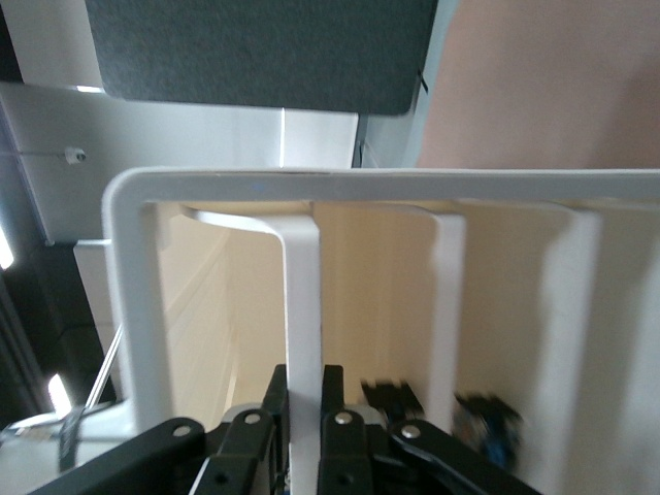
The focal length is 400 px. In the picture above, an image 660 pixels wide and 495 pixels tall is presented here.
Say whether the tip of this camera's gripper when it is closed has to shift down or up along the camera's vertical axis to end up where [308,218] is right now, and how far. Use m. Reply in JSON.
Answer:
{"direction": "up", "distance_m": 0.075}

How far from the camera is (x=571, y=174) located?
17.0 cm

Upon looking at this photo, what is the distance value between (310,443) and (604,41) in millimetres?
333

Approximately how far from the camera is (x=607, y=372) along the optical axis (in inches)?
9.49

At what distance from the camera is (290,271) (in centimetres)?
13.3

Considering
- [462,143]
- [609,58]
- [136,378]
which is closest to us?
[136,378]

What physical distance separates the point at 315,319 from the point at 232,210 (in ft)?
0.186

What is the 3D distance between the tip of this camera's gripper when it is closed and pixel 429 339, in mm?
65

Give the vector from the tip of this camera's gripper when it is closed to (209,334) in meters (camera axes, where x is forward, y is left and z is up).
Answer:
(0.097, 0.071, 0.008)

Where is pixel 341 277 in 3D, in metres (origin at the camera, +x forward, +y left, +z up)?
(0.260, -0.006, -0.017)

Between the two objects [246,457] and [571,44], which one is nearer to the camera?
[246,457]

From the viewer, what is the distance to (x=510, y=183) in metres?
0.165

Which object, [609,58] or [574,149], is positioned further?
[574,149]

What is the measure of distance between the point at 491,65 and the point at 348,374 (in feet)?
1.216

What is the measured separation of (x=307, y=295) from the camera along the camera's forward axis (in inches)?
5.27

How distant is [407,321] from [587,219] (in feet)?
0.327

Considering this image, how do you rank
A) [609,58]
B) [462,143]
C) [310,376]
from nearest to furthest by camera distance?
[310,376] < [609,58] < [462,143]

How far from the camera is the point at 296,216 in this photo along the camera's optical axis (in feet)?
0.491

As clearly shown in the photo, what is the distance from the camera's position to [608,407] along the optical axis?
9.60 inches

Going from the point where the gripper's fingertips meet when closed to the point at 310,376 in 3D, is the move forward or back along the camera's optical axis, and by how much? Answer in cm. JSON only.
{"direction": "back", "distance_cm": 2.8}

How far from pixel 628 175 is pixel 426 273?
97 millimetres

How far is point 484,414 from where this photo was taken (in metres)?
0.244

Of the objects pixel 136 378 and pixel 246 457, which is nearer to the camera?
pixel 246 457

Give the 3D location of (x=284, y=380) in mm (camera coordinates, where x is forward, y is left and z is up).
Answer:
(147, 18, -47)

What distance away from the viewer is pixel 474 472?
0.094m

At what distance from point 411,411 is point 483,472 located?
5.28 inches

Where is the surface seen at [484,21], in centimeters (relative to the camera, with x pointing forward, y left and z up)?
(44.6, -17.0, 26.0)
